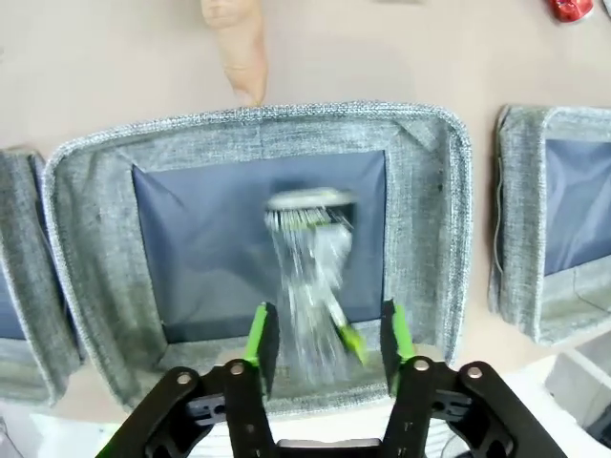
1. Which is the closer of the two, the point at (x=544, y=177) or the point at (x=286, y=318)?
Closer: the point at (x=544, y=177)
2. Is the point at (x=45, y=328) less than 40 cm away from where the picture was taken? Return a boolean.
true
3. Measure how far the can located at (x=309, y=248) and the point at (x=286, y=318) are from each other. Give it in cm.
Approximately 7 cm.
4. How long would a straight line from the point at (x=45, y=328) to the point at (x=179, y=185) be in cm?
I'd say 17 cm.
